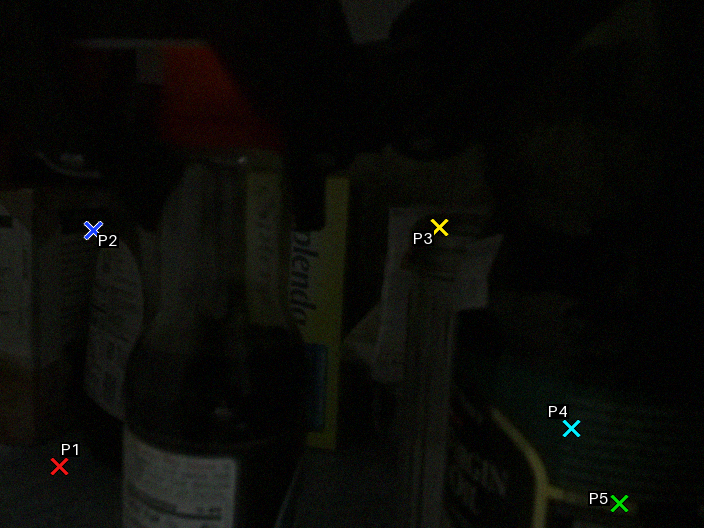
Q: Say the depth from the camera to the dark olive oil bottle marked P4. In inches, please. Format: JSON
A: {"answer_in": 5}
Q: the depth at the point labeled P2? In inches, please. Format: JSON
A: {"answer_in": 14}
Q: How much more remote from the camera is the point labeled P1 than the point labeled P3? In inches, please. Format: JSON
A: {"answer_in": 4}
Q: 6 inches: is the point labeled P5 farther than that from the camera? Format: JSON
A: {"answer": false}
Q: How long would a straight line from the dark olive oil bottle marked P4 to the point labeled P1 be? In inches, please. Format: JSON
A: {"answer_in": 11}
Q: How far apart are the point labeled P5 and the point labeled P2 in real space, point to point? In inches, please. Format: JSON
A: {"answer_in": 12}
